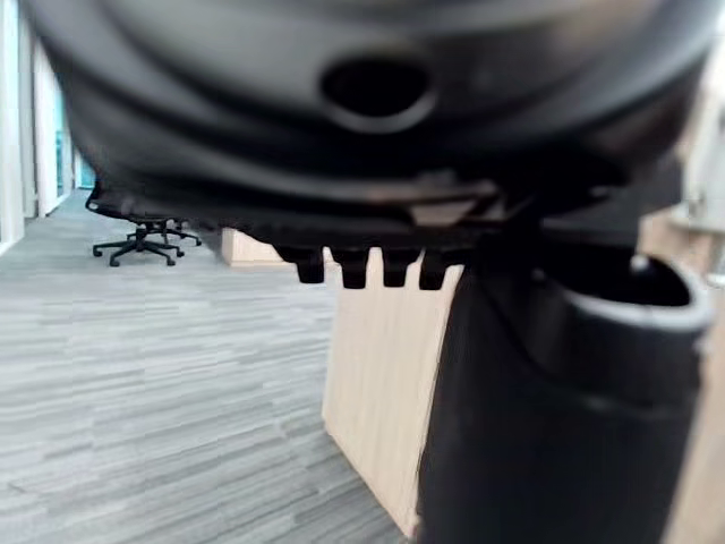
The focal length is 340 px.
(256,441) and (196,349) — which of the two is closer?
(256,441)

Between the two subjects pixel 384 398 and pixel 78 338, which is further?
pixel 78 338

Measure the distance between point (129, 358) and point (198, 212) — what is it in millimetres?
1363

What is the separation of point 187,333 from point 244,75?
59.29 inches

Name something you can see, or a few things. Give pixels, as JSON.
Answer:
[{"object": "office chair", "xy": [142, 235]}]

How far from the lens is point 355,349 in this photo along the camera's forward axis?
782mm

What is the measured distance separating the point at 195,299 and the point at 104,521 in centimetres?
115.7

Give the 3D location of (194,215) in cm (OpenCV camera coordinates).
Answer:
(-3.3, -1.5, 6.0)

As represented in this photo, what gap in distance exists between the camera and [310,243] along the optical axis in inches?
2.52

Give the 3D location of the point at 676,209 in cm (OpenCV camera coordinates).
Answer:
(27.2, -7.9, 29.9)

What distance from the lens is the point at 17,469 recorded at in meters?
0.71

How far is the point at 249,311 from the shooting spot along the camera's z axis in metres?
1.65

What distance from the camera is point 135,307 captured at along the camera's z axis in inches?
58.77

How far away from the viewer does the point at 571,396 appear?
49 millimetres

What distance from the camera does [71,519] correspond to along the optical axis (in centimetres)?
64.2

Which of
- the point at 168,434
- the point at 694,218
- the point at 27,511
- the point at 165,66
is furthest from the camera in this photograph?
the point at 168,434

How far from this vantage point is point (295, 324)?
1568 mm

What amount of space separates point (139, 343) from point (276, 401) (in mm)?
600
